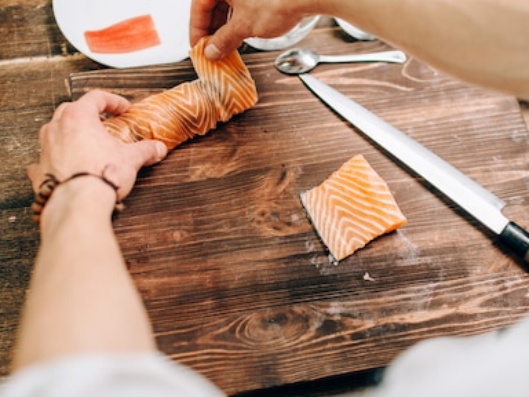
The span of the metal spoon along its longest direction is 0.145 meters.
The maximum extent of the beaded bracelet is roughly 0.078 meters.
